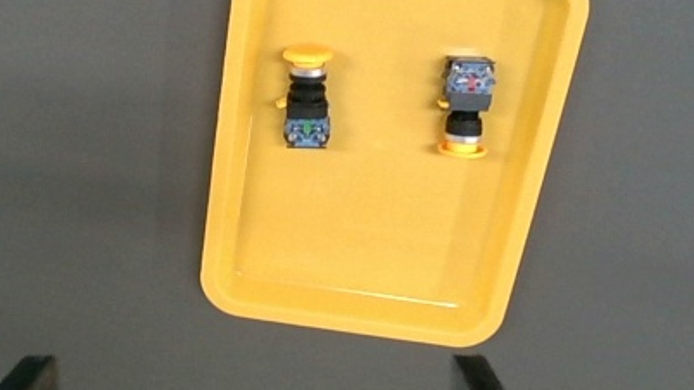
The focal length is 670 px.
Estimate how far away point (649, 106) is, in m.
0.543
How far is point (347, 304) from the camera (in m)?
0.597
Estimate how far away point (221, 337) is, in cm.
62.7
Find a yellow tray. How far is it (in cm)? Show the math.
Pixel: (372, 235)
Edge pixels: (219, 111), (546, 161)
Apparent size = sqrt((546 - 219)^2 + (161 - 111)^2) = 331 px
Physical size: about 26.5 cm
Depth = focal length * physical size / apparent size = 670 * 26.5 / 331 = 53.6 cm
